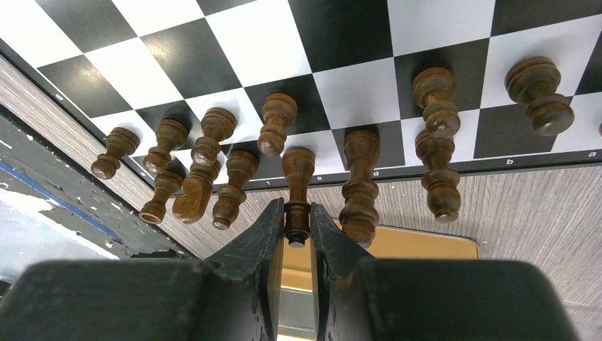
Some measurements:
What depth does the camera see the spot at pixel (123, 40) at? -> I'd estimate 0.123m.
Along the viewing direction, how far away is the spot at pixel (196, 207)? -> The depth is 0.158m.
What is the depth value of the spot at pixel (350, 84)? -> 0.125m.
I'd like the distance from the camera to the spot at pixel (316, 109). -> Somewhere near 0.138m.
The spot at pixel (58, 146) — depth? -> Depth: 0.218m.
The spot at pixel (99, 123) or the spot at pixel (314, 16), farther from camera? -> The spot at pixel (99, 123) is further away.
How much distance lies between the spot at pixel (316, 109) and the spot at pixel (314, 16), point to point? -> That's roughly 0.041m.
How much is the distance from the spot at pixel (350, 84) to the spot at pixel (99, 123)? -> 0.137m
